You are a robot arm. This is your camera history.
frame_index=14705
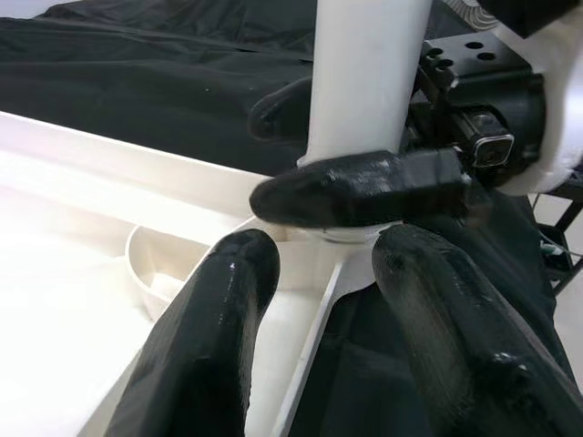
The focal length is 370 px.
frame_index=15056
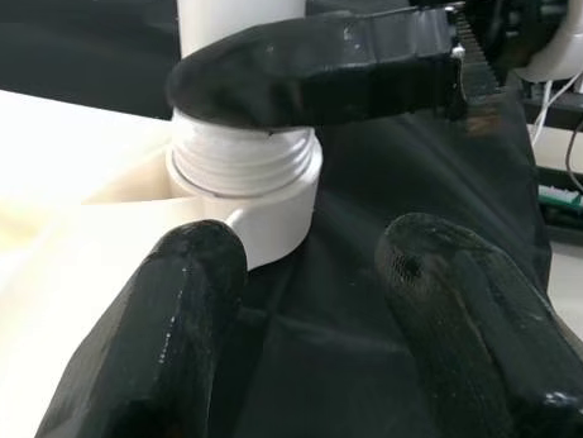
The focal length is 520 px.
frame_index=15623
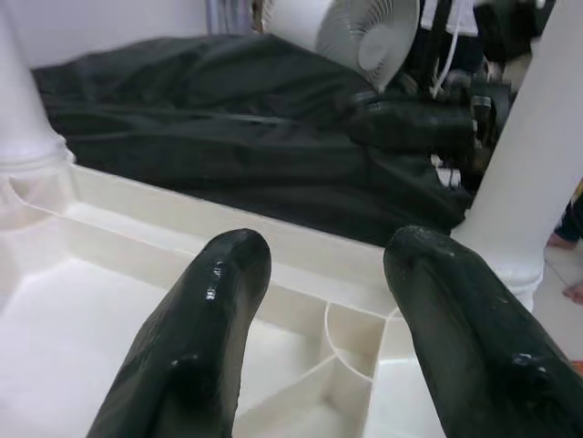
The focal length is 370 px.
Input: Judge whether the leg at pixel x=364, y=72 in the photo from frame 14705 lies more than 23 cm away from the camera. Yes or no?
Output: No
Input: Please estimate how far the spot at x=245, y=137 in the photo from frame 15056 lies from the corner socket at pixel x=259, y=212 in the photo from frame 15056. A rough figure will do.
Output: 3 cm
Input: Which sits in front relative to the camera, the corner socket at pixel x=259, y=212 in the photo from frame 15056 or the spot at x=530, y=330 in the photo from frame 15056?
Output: The spot at x=530, y=330 in the photo from frame 15056
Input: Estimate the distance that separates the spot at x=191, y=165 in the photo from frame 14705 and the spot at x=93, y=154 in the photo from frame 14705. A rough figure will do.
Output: 7 cm
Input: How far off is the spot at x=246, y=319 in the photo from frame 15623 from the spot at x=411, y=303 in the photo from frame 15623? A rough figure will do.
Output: 4 cm
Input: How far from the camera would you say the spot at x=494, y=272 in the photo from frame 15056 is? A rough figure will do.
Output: 7 cm
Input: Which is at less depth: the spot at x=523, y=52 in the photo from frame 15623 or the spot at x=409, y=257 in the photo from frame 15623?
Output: The spot at x=409, y=257 in the photo from frame 15623
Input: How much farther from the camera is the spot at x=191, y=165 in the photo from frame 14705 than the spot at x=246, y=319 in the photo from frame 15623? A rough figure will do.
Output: 13 cm
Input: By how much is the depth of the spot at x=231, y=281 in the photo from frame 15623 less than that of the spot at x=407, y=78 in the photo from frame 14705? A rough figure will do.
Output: 6 cm
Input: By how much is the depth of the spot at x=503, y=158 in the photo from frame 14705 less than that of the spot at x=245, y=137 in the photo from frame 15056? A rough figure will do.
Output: 5 cm
